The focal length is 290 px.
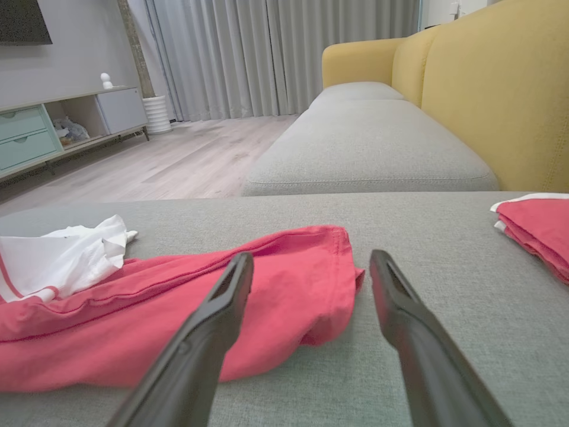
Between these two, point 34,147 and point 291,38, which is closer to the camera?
point 34,147

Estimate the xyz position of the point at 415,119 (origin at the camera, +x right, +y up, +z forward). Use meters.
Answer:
(0.423, 0.303, 0.932)

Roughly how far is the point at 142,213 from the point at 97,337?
273 millimetres

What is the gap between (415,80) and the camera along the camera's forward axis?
1.50 meters

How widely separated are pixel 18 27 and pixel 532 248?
10.128 feet

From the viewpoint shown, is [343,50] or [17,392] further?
[343,50]

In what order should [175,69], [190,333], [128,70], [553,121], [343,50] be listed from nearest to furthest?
[190,333], [553,121], [343,50], [128,70], [175,69]

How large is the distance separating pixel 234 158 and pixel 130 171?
72.1 centimetres

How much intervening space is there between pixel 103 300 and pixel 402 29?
3.74m

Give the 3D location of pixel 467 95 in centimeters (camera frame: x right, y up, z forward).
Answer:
(51.7, 33.3, 80.3)

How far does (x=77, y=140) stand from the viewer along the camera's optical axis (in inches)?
97.52

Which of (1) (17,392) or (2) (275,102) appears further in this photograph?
(2) (275,102)

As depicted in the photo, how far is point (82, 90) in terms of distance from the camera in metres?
2.75

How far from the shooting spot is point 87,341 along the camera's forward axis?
18.6 centimetres

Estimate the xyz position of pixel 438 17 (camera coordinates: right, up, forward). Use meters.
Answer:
(1.190, 1.520, 2.245)

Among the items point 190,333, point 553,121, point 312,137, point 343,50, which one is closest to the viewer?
point 190,333

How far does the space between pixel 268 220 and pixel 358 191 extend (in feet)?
0.97

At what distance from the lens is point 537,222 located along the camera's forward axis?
24.0 cm

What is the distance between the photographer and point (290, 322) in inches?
6.54

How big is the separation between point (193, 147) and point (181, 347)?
2.67m

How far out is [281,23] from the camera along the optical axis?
3.32 meters

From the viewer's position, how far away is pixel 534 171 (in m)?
0.49

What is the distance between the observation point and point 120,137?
10.375ft
